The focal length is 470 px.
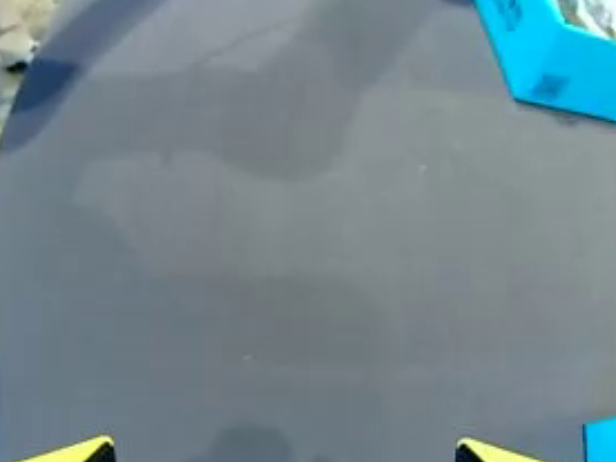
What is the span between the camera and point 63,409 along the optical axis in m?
0.35

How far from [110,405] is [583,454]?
1.495 feet

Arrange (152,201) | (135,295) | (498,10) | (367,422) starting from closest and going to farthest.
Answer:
(367,422)
(135,295)
(152,201)
(498,10)

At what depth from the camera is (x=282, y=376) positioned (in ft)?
1.27

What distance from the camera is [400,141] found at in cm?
51.2

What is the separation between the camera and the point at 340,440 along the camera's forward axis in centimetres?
36.8

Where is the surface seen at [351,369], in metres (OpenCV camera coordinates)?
(0.039, 0.120, 0.396)

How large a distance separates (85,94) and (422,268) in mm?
433

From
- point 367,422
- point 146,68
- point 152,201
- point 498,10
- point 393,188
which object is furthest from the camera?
point 498,10

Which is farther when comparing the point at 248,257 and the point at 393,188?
the point at 393,188

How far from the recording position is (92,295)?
0.40 m

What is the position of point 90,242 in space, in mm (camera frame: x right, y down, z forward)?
(-212, 8, 425)

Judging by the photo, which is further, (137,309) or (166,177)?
(166,177)

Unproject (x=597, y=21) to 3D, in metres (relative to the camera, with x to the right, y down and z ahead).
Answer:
(0.461, -0.346, 0.596)

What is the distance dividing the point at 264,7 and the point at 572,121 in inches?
17.75

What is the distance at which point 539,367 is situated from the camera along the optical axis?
0.41 m

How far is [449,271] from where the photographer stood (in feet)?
1.47

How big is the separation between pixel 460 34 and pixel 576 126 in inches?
8.22

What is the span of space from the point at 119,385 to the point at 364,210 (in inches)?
11.23

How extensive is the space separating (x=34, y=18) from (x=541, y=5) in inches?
79.58

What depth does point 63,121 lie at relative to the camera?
19.20 inches

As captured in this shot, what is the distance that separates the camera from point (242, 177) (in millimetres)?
472

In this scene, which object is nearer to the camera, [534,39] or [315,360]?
[315,360]
